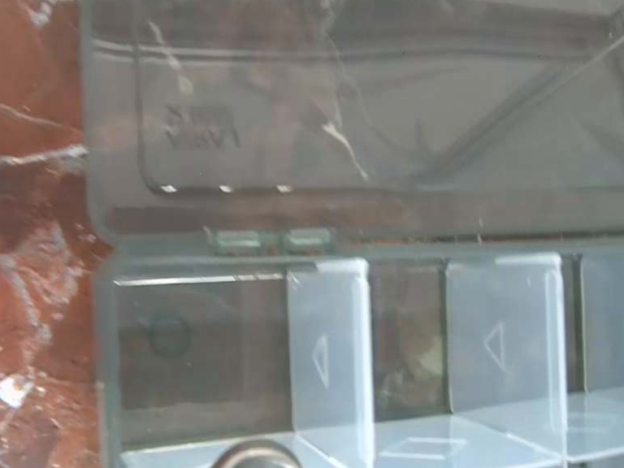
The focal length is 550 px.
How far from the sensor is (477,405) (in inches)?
8.99

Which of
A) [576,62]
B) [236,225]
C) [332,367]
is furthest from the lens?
[576,62]

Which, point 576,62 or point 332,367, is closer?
point 332,367

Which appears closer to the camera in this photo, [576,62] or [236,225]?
[236,225]

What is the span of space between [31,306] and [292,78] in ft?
0.421

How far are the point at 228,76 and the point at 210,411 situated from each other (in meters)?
0.119

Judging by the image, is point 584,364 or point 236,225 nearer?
point 236,225

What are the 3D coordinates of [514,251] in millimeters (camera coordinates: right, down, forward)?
(67, 6, 203)

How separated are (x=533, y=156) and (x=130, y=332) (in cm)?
19.5

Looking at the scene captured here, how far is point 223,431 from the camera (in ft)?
0.653

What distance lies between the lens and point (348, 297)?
0.561ft

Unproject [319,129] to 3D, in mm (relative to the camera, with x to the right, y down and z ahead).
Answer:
(1, -38, 226)

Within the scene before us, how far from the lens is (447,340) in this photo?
24.5 cm

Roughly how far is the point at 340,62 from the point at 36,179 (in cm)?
12.8

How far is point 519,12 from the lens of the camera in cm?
27.4

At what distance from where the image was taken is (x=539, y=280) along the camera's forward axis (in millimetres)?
203

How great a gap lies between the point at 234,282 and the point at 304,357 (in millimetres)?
36

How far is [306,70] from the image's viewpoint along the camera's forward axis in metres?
0.226

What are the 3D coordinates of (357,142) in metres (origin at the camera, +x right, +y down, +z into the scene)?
(0.017, -0.034, 0.233)

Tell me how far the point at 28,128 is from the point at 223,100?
0.071 m

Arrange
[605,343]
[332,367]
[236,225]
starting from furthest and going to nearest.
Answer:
[605,343]
[236,225]
[332,367]

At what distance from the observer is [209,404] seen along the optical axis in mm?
197

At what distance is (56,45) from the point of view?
0.184 m
